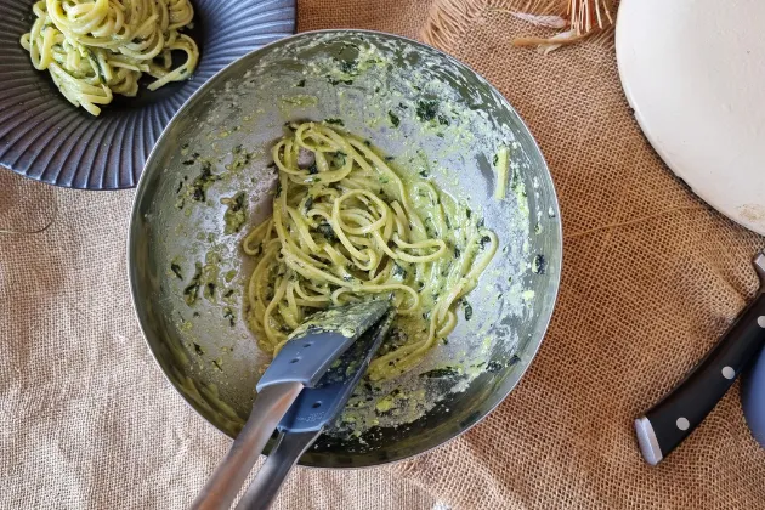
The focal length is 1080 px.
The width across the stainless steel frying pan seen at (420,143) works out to 251 mm.
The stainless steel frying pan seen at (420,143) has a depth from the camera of 645 mm.
